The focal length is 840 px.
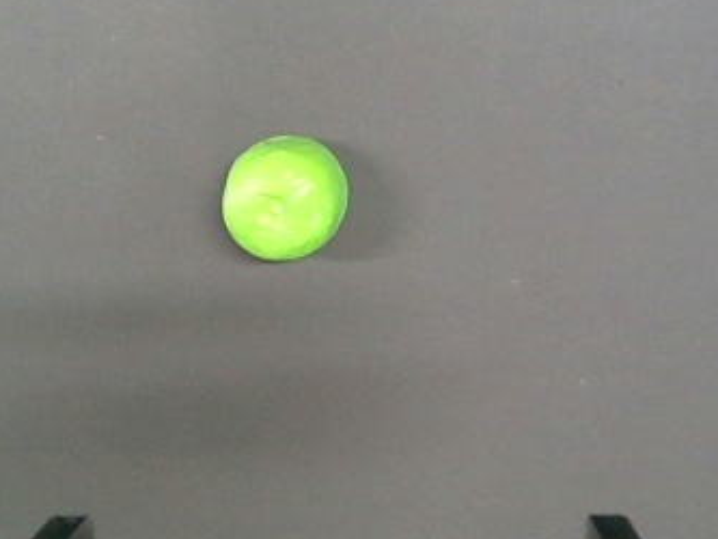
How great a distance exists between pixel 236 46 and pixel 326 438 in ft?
0.915

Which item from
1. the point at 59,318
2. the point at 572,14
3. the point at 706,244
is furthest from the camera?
the point at 59,318

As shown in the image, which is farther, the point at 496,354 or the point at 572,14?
the point at 496,354

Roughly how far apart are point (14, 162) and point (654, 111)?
16.68 inches

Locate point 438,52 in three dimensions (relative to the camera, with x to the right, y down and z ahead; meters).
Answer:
(0.051, -0.138, 0.528)

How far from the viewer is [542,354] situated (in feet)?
1.896

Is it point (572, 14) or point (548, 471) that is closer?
point (572, 14)

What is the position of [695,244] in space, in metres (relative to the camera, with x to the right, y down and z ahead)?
(0.226, -0.017, 0.553)

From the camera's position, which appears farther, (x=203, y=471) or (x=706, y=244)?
(x=203, y=471)

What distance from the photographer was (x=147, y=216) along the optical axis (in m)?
0.566

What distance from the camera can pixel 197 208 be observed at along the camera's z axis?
0.563 meters

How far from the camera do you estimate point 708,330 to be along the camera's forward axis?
56.7 cm

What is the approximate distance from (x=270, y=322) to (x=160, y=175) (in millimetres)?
124

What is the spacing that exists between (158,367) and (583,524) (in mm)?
328

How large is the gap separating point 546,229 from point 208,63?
247 mm

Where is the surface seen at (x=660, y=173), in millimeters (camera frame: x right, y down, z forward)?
(198, -63, 541)

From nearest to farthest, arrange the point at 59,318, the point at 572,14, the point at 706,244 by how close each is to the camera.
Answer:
the point at 572,14 < the point at 706,244 < the point at 59,318

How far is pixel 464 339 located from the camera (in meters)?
0.578

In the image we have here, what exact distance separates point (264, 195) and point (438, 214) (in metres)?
0.127

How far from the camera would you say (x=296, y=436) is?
1.978 ft

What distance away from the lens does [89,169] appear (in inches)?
22.03

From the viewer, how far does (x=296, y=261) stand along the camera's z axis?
569 millimetres

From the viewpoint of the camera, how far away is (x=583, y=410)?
587 millimetres
